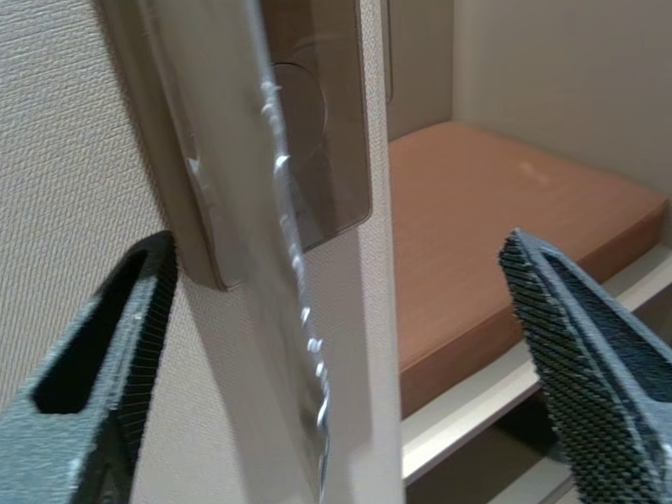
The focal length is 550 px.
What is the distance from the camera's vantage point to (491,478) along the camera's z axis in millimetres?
928

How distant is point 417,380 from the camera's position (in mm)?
597

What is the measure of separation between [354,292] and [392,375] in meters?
0.075

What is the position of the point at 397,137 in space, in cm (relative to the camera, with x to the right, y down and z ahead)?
(11.2, -21.3, 104.4)

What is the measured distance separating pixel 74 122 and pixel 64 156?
0.41 inches

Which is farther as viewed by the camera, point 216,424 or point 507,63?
point 507,63

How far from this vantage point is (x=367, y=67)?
0.687 feet

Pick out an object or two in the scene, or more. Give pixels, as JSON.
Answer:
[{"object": "sign", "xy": [293, 293]}]

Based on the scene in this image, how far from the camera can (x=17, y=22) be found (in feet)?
0.441

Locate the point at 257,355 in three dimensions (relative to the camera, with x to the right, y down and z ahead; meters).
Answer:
(-0.035, 0.046, 0.239)

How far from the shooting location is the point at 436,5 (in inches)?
37.92

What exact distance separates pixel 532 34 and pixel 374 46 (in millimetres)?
785

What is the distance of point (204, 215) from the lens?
17.4cm

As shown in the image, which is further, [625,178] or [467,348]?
[625,178]

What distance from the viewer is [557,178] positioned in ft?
2.834

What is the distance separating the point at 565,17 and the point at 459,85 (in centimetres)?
24.4

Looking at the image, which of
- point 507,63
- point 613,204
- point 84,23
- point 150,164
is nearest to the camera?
point 84,23

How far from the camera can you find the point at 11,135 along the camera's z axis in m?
0.144
